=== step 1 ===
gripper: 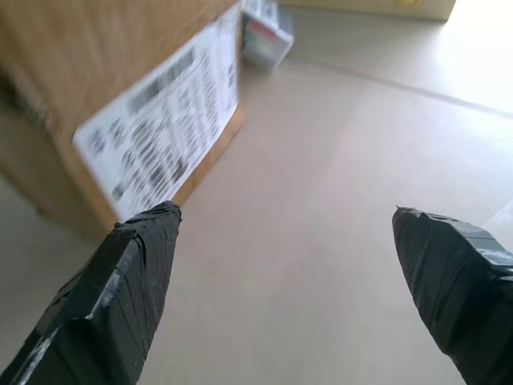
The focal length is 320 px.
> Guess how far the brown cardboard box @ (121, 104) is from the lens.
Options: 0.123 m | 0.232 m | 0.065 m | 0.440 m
0.123 m
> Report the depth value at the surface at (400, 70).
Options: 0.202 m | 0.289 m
0.289 m
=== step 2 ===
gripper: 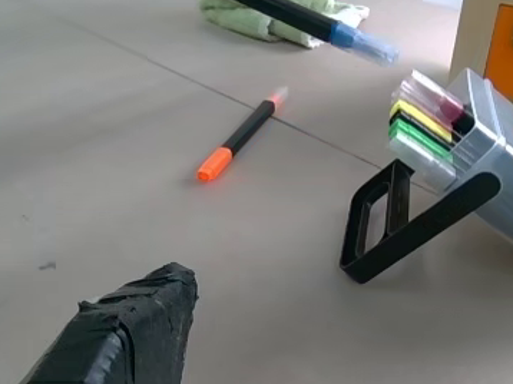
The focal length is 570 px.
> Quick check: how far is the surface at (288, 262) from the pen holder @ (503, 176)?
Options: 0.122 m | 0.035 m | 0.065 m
0.122 m
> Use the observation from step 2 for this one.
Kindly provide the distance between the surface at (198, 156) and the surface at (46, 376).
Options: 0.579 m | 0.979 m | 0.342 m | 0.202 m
0.342 m
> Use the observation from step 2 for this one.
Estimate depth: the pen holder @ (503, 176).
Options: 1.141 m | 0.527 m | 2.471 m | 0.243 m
0.243 m
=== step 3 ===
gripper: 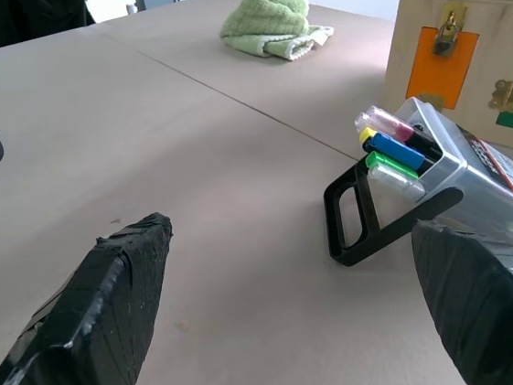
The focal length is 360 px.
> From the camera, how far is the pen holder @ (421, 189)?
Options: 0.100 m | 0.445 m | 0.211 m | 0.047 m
0.211 m
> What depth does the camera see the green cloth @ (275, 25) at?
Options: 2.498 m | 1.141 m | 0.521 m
0.521 m
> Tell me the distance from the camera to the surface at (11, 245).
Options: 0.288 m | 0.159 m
0.288 m
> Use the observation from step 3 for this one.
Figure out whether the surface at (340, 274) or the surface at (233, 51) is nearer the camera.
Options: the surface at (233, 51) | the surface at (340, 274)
the surface at (340, 274)
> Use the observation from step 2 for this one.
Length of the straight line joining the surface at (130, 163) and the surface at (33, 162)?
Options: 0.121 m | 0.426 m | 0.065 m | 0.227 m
0.065 m
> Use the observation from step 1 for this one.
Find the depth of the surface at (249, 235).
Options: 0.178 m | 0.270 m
0.178 m
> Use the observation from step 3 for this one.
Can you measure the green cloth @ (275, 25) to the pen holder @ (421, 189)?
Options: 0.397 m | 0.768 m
0.397 m
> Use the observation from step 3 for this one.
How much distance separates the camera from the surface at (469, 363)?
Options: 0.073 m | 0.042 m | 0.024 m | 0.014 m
0.073 m
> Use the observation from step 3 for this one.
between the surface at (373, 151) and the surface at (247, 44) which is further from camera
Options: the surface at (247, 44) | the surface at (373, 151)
the surface at (247, 44)
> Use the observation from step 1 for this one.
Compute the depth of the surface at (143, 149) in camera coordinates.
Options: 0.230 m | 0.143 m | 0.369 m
0.143 m
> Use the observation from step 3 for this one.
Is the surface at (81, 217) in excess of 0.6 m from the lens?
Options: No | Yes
No
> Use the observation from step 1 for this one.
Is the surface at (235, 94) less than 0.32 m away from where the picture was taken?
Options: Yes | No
Yes
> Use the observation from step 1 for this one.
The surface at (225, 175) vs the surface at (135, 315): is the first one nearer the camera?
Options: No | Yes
No
